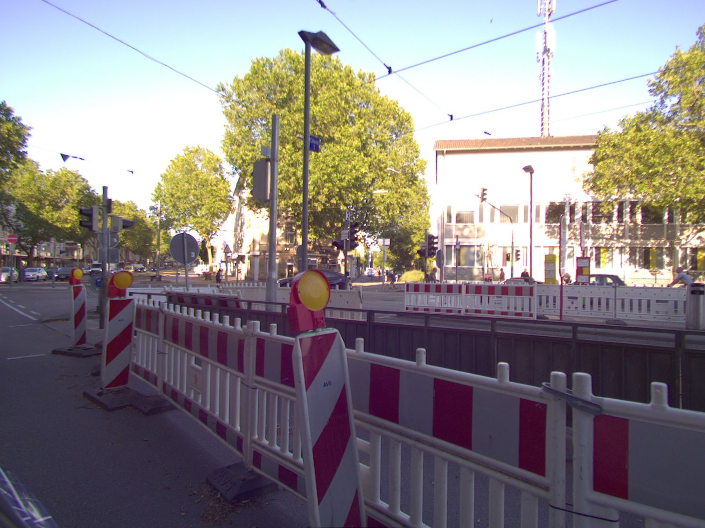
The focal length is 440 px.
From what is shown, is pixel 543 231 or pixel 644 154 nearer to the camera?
pixel 644 154

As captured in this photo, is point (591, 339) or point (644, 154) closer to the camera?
point (591, 339)

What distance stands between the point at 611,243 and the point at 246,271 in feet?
142

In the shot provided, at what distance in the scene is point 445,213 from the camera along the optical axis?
39348 millimetres

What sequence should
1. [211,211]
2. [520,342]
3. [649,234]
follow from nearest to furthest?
[520,342] → [649,234] → [211,211]

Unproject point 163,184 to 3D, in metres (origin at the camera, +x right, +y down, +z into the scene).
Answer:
(-27.00, -11.06, 63.09)

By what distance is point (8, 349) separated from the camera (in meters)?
7.99

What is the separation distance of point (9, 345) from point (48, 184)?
6956 cm

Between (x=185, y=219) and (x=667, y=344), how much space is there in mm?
63397

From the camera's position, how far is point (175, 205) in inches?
2404

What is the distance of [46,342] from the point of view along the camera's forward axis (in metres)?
8.78

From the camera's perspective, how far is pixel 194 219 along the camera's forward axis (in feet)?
207

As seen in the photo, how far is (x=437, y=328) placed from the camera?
39.2 feet

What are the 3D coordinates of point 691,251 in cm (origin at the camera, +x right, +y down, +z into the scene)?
(2769, -96, 3572)

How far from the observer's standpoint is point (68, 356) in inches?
294

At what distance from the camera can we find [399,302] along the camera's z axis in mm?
22903

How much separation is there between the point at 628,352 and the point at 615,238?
32674mm

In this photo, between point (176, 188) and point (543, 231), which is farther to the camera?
point (176, 188)

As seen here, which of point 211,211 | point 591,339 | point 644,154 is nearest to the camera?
point 591,339

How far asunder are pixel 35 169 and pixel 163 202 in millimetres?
24759

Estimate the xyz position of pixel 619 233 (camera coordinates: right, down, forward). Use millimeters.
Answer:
(22187, -2471, 36404)

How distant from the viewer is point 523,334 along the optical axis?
1122 cm

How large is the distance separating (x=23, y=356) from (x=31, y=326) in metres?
4.41
